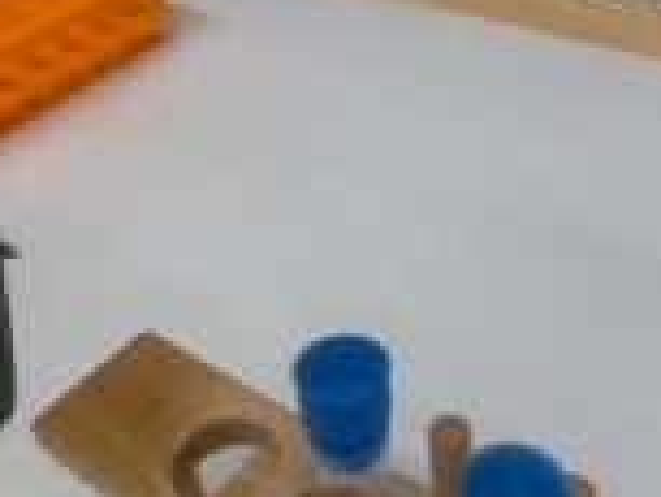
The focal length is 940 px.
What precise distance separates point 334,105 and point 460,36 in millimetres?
87

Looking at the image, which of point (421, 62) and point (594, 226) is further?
point (421, 62)

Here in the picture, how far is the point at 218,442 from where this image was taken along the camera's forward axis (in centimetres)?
20.6

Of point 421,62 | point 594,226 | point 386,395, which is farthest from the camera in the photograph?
point 421,62

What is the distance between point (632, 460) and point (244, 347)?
13.8 centimetres

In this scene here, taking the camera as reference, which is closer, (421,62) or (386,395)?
(386,395)

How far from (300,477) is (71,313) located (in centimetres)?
20.4

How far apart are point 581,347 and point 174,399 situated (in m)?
0.159

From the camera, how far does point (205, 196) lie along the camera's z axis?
1.362 feet

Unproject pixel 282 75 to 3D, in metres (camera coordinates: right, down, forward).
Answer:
(-0.024, -0.091, 0.488)

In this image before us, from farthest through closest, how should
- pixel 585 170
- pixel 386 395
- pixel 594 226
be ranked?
pixel 585 170 → pixel 594 226 → pixel 386 395

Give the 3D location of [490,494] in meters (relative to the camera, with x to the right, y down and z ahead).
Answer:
(0.023, 0.036, 0.138)

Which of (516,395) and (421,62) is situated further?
(421,62)

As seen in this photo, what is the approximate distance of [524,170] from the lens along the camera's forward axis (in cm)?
39.5

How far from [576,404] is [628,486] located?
3.3cm

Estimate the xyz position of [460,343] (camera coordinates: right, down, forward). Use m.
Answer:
(0.045, 0.033, 0.327)

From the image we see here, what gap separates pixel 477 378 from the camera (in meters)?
0.313

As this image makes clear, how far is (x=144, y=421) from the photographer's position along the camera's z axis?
207 mm

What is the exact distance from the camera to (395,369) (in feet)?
1.058

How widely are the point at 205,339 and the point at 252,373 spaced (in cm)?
2.7

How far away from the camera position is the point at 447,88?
0.455 meters

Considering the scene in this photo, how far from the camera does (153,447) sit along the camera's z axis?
0.201 metres

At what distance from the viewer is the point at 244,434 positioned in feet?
0.671
